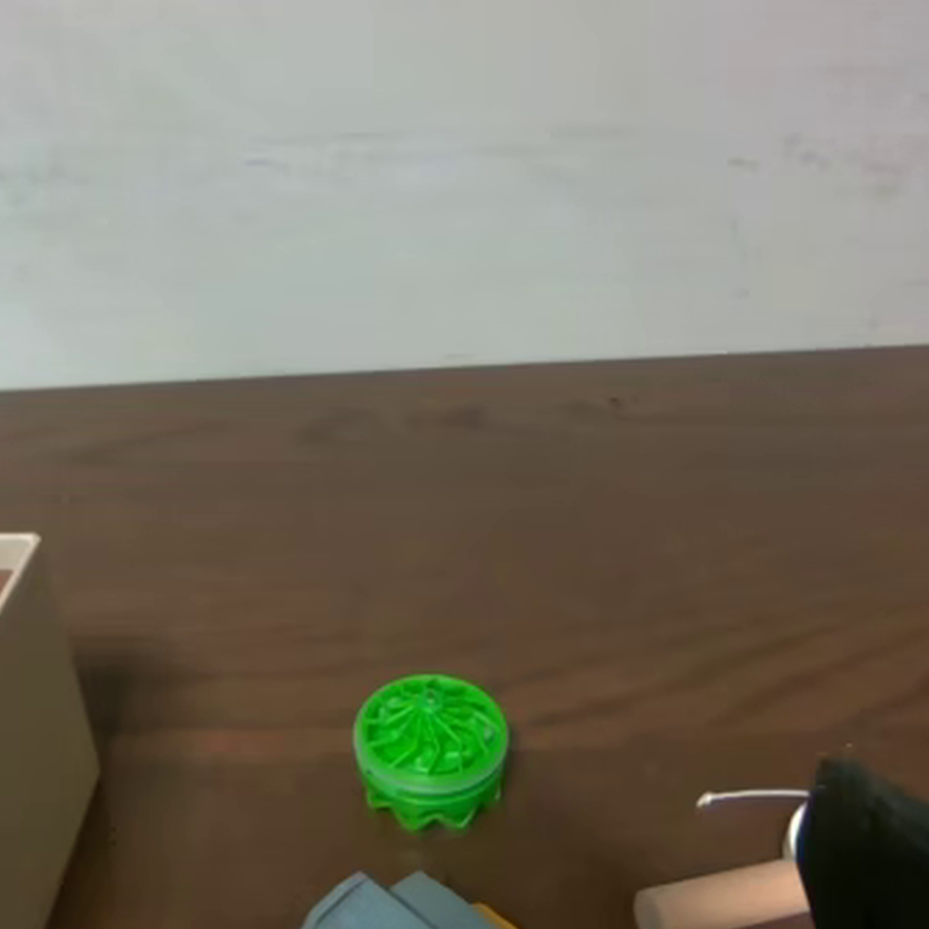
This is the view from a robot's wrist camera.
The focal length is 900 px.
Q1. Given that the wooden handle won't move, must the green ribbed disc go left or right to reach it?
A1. Right.

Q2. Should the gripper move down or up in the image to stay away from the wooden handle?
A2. Up.

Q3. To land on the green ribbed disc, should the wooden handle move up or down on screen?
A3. Up.

